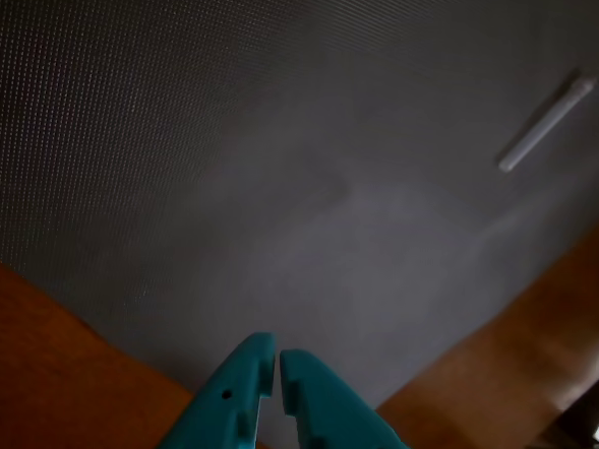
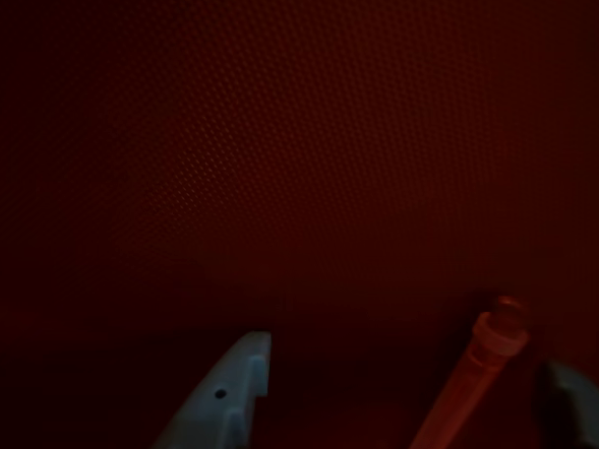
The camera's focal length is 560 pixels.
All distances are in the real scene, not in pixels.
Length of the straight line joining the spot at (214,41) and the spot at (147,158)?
~1.1 inches

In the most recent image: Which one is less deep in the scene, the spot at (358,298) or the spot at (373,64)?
the spot at (373,64)

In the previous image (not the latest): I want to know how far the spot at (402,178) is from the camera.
~8.8 inches

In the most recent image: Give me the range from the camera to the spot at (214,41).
~3.7 inches

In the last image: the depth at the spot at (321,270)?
~4.9 inches

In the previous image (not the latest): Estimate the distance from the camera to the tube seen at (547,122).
~9.7 inches

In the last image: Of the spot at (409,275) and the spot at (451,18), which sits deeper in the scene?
the spot at (409,275)

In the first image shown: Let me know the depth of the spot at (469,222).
~10.3 inches

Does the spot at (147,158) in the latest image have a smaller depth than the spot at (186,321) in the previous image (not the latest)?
yes

